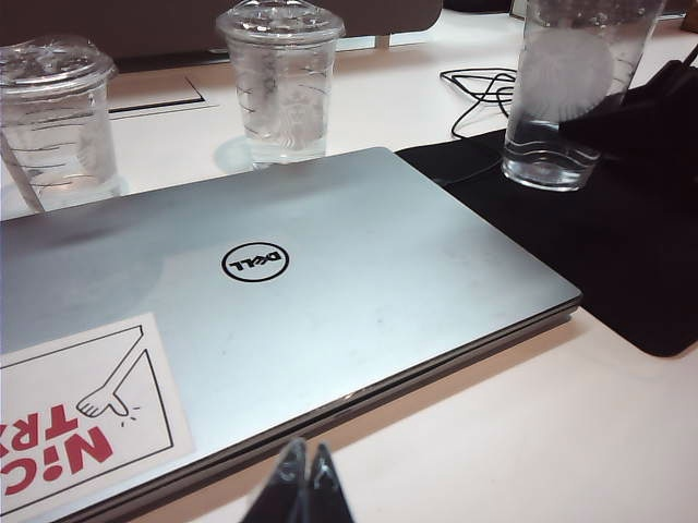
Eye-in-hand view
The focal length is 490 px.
### Let me know how far beyond the point at column 261, row 40 the point at column 467, row 184 sits along the viewing direction. Report lengths in cm.
7.9 centimetres

### From the camera's point of view, which is nearer: the point at column 513, row 403 or the point at column 606, row 337?
the point at column 513, row 403

### What's the depth of the point at column 55, row 396 in this frame (cm)?
22.3 centimetres

### the camera and the point at column 378, row 449 more than 17 centimetres apart?
yes

### Is the separation between the point at column 637, row 173 and the camera under 20 centimetres?
no

### Kindly provide the distance between the point at column 637, row 173 and the point at column 467, row 184. Report lengths in cm.
16.0 centimetres

